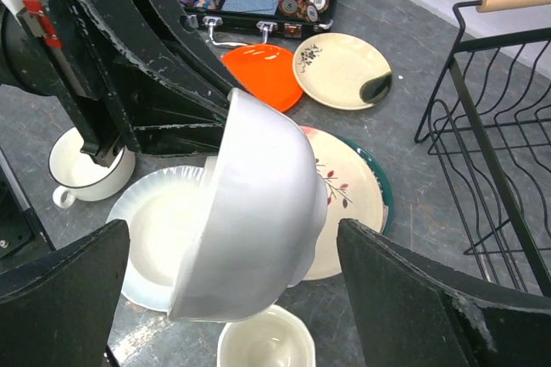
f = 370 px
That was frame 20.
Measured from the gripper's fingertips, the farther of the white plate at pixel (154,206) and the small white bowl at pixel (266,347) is the white plate.
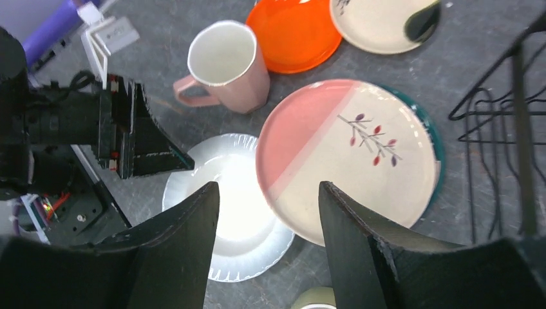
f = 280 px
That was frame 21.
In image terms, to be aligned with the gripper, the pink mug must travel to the right.
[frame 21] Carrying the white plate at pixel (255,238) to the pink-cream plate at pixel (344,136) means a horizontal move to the right in the frame.
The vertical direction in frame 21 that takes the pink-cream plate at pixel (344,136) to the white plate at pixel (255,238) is down.
